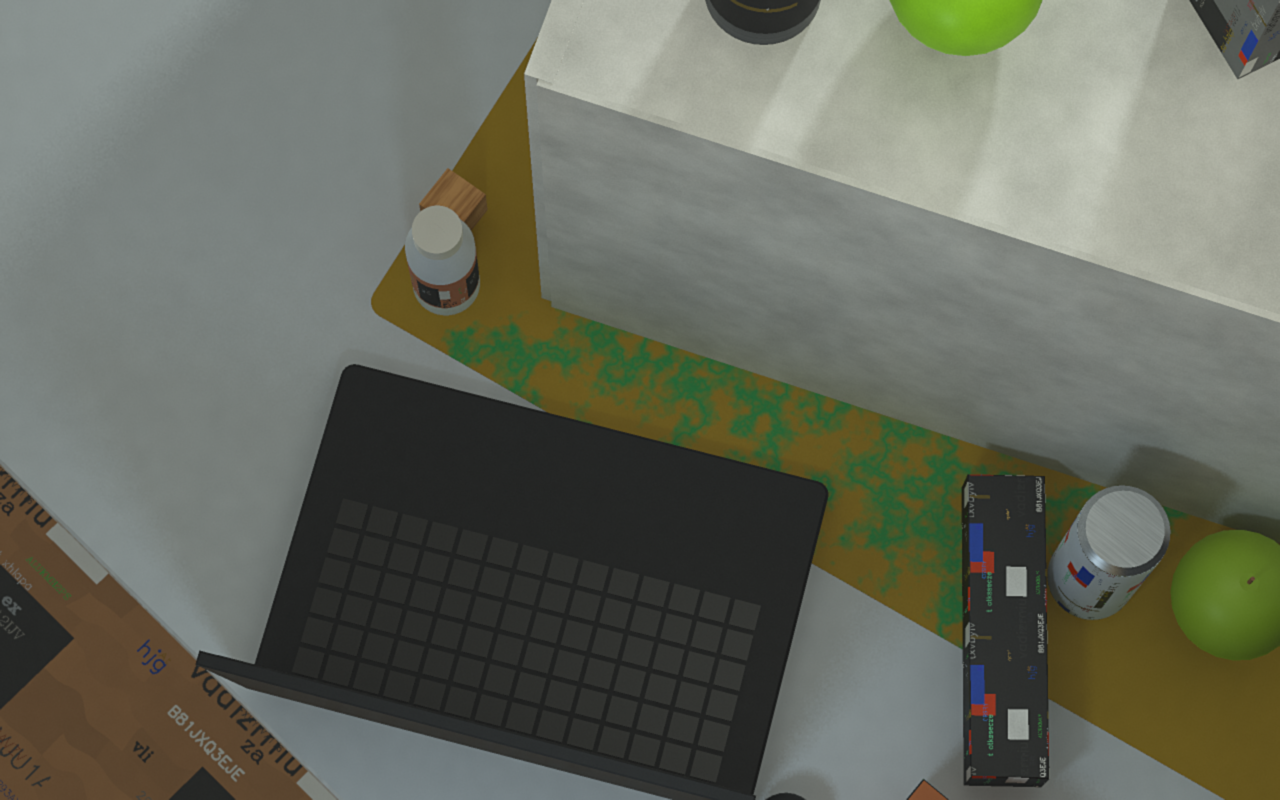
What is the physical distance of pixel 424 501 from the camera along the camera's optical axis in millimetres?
1850

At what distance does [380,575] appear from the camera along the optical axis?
1.837m

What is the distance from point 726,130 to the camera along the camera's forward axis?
1527 mm

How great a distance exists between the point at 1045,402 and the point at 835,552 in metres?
0.182

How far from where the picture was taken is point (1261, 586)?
177.9 cm

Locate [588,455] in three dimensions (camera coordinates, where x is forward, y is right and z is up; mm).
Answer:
(1858, -32, -34)

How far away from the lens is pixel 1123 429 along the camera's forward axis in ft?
5.733

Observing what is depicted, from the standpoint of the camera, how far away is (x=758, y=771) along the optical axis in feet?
5.934

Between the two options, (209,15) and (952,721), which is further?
(209,15)

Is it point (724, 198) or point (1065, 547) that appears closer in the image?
point (724, 198)

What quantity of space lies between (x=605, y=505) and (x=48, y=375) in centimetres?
35.7

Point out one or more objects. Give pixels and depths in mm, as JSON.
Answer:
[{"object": "laptop", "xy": [540, 589], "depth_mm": 1836}, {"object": "can", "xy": [1108, 552], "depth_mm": 1720}]

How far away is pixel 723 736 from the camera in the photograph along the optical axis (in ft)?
5.944

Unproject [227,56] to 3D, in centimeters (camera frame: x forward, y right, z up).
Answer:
(194.0, -26.4, 22.0)

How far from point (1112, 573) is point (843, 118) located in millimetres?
349

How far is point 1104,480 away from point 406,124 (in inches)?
19.43

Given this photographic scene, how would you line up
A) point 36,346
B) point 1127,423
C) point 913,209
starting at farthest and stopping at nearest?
point 36,346 → point 1127,423 → point 913,209

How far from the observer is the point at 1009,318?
5.349 feet
